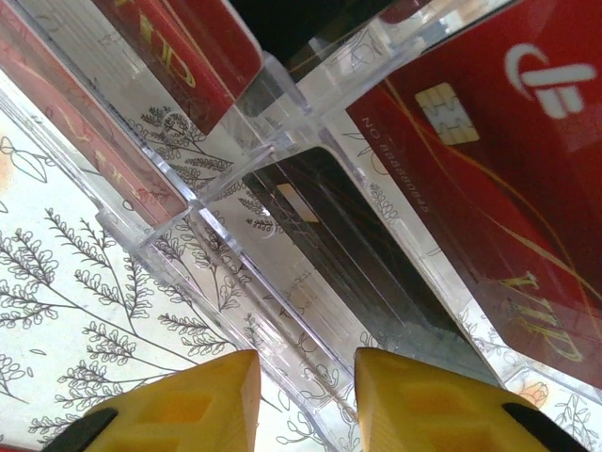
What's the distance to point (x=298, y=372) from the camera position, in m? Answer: It's about 0.147 metres away.
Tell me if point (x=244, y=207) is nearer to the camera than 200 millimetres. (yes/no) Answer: yes
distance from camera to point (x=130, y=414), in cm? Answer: Roughly 6.2 centimetres.
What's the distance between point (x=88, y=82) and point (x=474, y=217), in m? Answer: I get 0.115 metres.
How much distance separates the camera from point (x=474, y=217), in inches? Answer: The depth is 2.9 inches.
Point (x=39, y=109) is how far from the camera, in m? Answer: 0.111 metres or so.
